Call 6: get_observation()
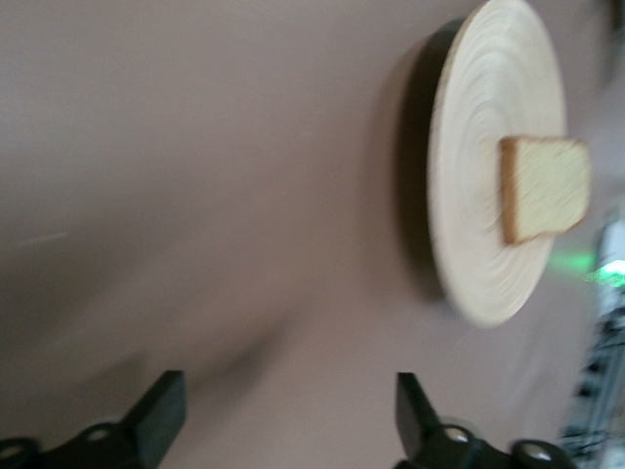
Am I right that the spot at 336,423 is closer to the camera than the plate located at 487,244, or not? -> Yes
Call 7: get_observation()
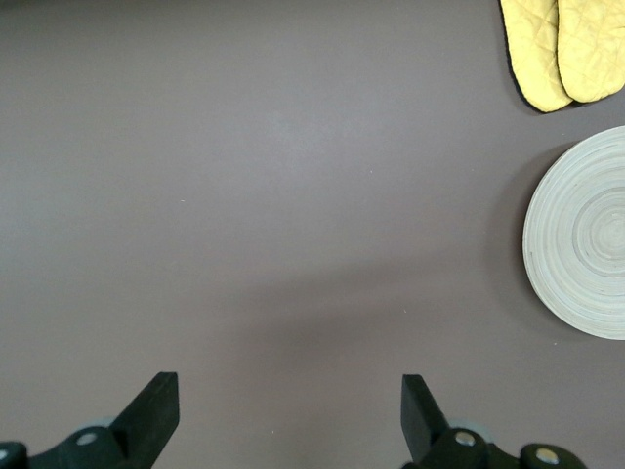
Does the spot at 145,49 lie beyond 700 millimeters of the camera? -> No
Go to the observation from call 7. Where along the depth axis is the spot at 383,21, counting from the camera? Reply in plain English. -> The spot at 383,21 has a depth from the camera of 524 millimeters.
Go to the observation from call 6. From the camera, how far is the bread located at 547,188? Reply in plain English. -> The camera is separated from the bread located at 547,188 by 425 millimeters.
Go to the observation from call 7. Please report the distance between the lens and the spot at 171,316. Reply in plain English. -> The distance between the camera and the spot at 171,316 comes out to 577 millimeters.
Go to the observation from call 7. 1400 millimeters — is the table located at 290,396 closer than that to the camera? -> Yes
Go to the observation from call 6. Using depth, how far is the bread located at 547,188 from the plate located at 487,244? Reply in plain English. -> distance from the bread located at 547,188 to the plate located at 487,244 is roughly 110 millimeters
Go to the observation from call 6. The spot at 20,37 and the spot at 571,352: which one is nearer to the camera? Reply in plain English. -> Looking at the spot at 20,37 and the spot at 571,352, the camera sits closer to the spot at 20,37.
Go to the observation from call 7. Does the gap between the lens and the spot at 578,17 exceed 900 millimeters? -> No
